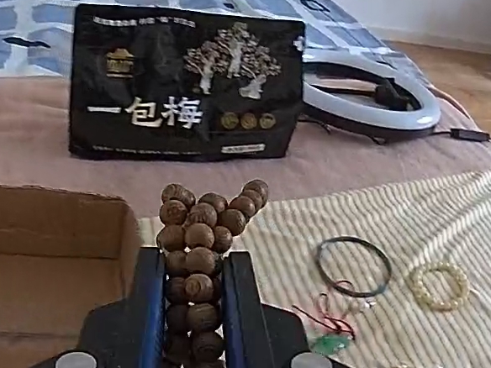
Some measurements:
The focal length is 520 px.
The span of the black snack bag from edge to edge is 14.9 cm.
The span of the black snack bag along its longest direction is 23.3 cm.
